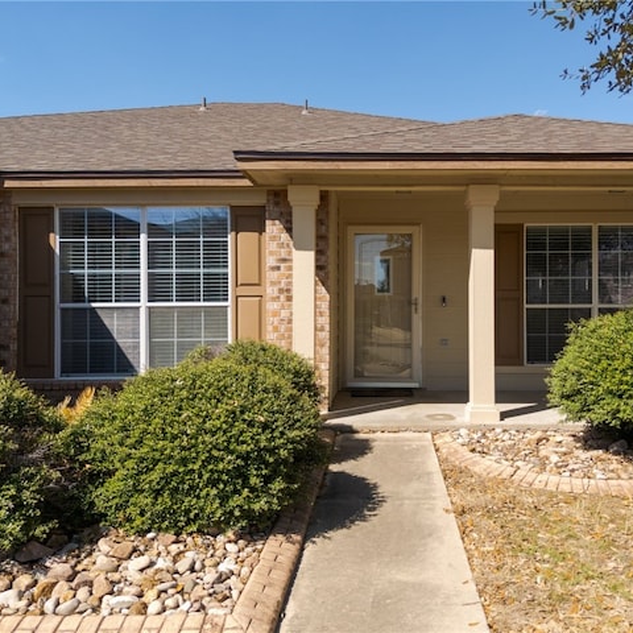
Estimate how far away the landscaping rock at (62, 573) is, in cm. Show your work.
Edge pixels: (47, 572), (75, 572)
Physical size ≈ 15.1 cm
Size in pixels = 75 - 47 = 28 px
Focal length ≈ 550 px
Distance from the camera = focal length × physical size / size in pixels = 550 × 15.1 / 28 = 296.6 cm
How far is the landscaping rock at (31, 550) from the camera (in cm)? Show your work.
Edge pixels: (14, 559), (49, 547)
Physical size ≈ 20.9 cm
Size in pixels = √((49 - 14)² + (559 - 547)²) = 37 px
Distance from the camera = focal length × physical size / size in pixels = 550 × 20.9 / 37 = 310.7 cm
